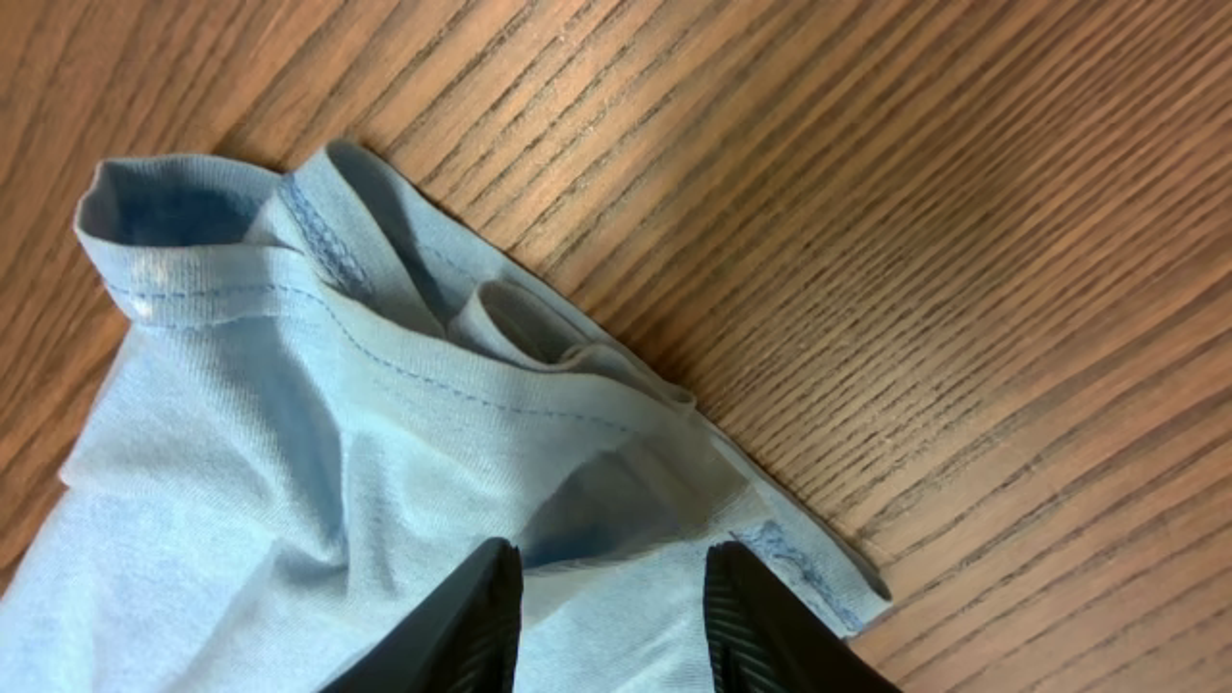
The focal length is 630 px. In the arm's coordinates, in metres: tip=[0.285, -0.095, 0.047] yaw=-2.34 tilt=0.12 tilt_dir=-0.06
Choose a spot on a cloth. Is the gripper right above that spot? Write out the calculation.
Cloth: at (370, 407)
Spot straight below the gripper: (626, 441)
Offset right in the image ≈ -0.056 m
Offset up in the image ≈ 0.006 m
Image right, in the arm's axes = (cos(yaw), sin(yaw)) = (cos(-2.34), sin(-2.34)) = (-0.696, -0.718)
Image up, in the arm's axes = (-sin(yaw), cos(yaw)) = (0.718, -0.696)
Move = offset right · image right + offset up · image up = -0.056 · (-0.696, -0.718) + 0.006 · (0.718, -0.696) = (0.043, 0.036) m
New position = tip + move = (0.285, -0.095) + (0.043, 0.036) = (0.328, -0.059) m
Length of the move = √(0.043² + 0.036²) = 0.056 m
Lined up (within 0.02 m)? 0.056 ≥ 0.02, so no
